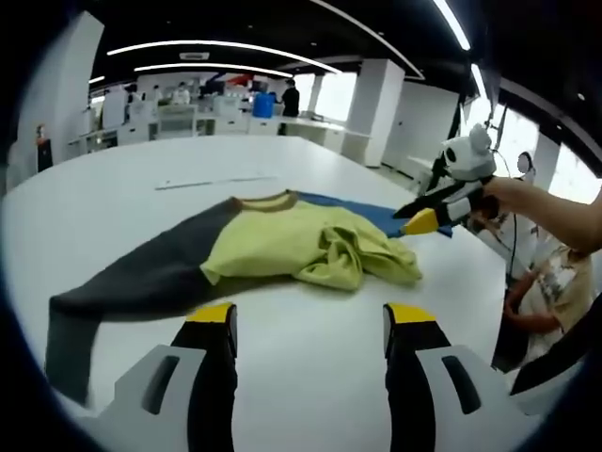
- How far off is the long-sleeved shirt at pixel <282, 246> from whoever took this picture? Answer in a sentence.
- The long-sleeved shirt at pixel <282, 246> has a depth from the camera of 8.6 inches.
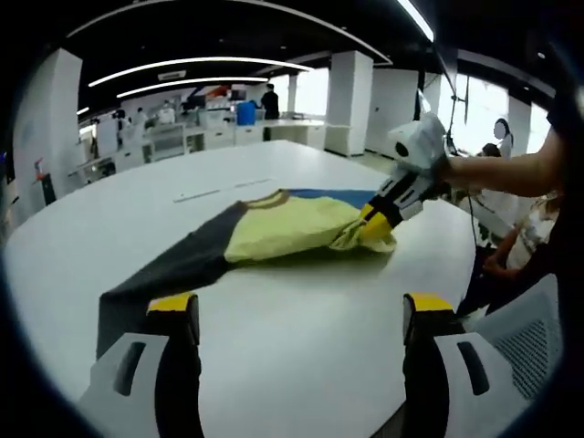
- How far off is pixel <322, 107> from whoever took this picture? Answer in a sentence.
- Pixel <322, 107> has a depth from the camera of 191.2 inches.
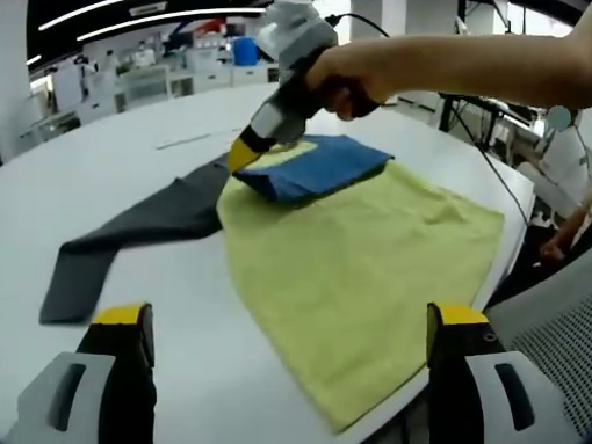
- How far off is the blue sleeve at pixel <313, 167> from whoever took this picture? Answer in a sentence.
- The blue sleeve at pixel <313, 167> has a depth from the camera of 14.9 inches.
